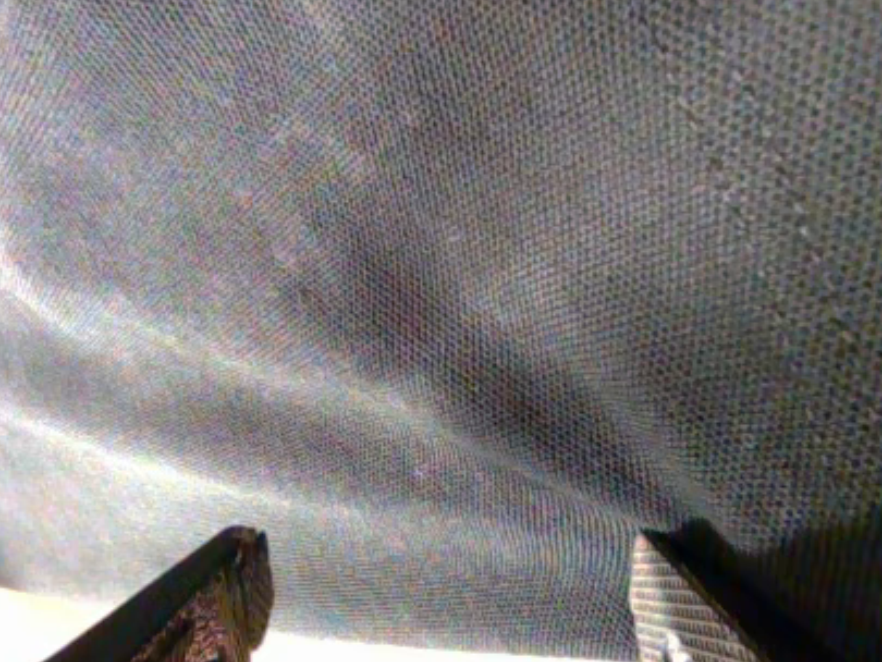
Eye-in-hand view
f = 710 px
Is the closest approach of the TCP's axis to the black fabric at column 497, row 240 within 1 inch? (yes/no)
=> No
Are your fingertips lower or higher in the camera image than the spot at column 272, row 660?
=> Higher
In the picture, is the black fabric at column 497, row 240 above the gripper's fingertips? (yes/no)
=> Yes
